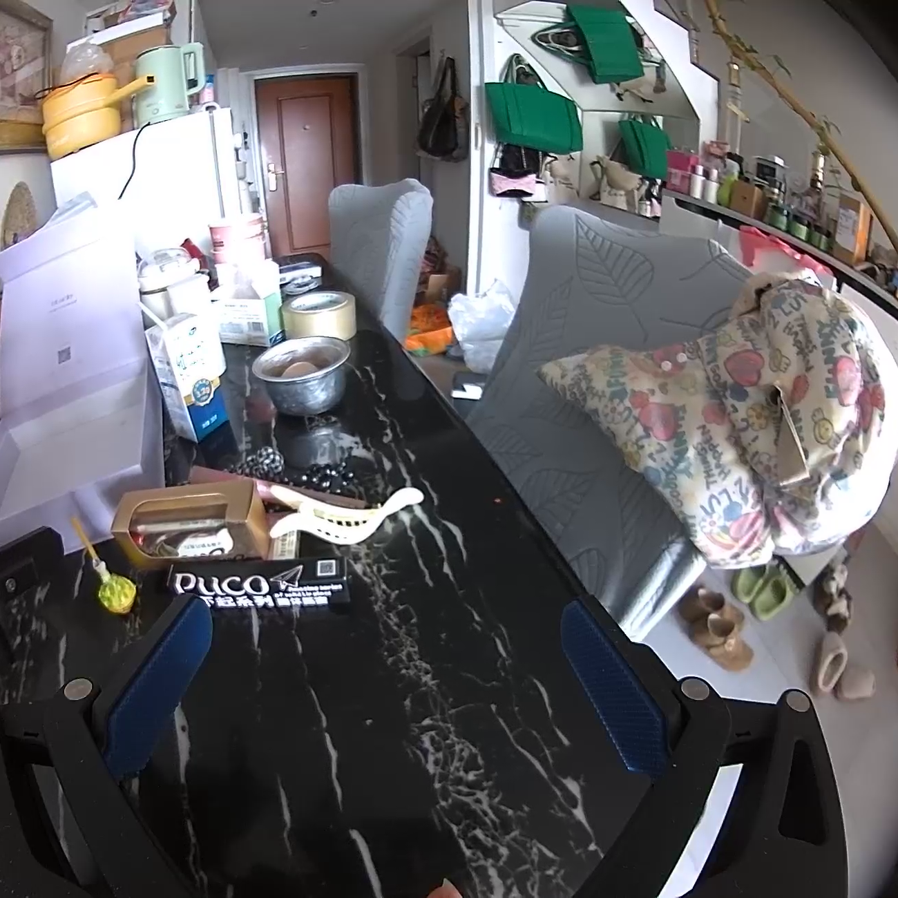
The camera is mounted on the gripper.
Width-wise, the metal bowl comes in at 8.8 cm.
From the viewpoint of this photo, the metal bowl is 39.3 cm away.
